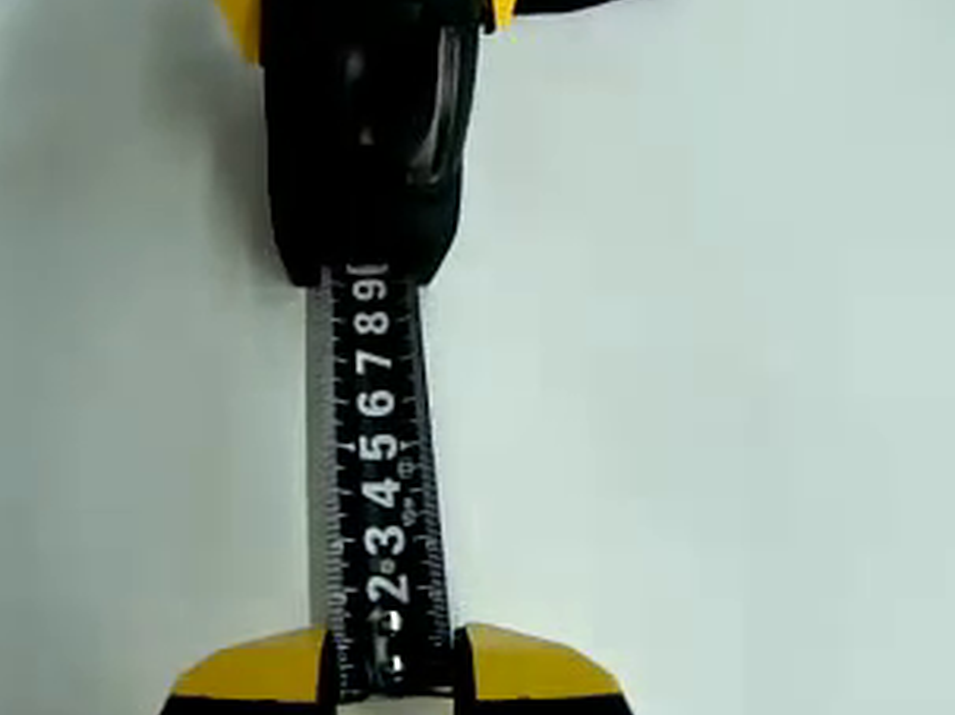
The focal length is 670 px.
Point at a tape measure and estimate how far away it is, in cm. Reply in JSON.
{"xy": [379, 549], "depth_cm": 12.1}
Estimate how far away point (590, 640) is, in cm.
13.0
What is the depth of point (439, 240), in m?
0.158
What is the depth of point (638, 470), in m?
0.150
